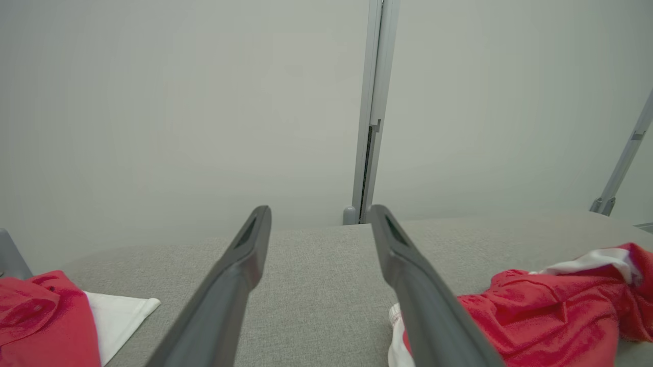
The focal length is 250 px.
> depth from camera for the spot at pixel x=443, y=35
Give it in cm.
I'd say 61.7 cm.
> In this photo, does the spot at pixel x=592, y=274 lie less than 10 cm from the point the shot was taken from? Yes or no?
no
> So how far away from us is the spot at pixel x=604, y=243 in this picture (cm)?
It's about 40.3 cm away.
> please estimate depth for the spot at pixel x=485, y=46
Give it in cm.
The spot at pixel x=485, y=46 sits about 64.4 cm away.
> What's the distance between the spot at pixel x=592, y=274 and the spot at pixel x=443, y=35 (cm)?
About 62.6 cm apart.
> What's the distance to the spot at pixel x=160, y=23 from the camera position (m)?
It's about 0.509 m away.
